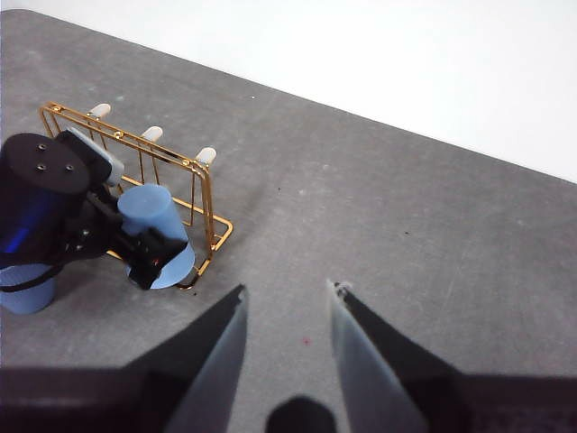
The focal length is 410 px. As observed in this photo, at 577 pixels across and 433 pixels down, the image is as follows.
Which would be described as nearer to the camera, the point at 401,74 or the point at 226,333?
the point at 226,333

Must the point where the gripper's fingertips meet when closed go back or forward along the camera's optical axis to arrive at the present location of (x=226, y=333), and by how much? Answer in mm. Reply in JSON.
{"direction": "back", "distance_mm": 37}

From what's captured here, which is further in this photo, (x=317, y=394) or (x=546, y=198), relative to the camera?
(x=546, y=198)

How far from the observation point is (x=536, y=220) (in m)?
0.719

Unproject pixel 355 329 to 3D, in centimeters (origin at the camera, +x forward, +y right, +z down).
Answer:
(10.1, 1.5, 2.9)

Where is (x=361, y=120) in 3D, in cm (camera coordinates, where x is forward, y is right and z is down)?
(83.8, 13.7, -19.5)

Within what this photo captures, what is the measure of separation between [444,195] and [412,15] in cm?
31.3

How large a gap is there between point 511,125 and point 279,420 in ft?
2.212

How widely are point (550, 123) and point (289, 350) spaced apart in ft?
2.054

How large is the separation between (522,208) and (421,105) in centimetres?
26.8

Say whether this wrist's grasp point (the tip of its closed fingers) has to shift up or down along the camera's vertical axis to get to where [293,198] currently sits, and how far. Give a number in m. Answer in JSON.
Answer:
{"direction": "up", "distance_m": 0.054}

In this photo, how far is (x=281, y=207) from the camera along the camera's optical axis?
0.653 m

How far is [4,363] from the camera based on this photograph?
44.1cm

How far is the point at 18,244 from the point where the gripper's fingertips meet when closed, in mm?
271

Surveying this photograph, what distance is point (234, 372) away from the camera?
11.2 cm

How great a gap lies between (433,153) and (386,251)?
282 millimetres

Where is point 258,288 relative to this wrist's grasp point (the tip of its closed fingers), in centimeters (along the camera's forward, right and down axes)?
(41.8, -5.1, 7.4)

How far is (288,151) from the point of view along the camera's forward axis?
2.432 feet

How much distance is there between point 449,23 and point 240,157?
0.418m

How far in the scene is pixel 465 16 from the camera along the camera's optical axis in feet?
2.197

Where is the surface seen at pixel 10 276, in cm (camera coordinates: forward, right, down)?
(41.1, -28.8, 6.2)

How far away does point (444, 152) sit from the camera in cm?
80.7

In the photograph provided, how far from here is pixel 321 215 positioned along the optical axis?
654 millimetres

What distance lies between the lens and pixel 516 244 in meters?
0.674

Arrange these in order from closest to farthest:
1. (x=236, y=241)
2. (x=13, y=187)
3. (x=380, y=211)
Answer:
1. (x=13, y=187)
2. (x=236, y=241)
3. (x=380, y=211)

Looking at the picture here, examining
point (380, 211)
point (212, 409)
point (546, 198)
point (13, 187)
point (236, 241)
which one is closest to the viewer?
point (212, 409)

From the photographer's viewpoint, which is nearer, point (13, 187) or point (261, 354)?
point (13, 187)
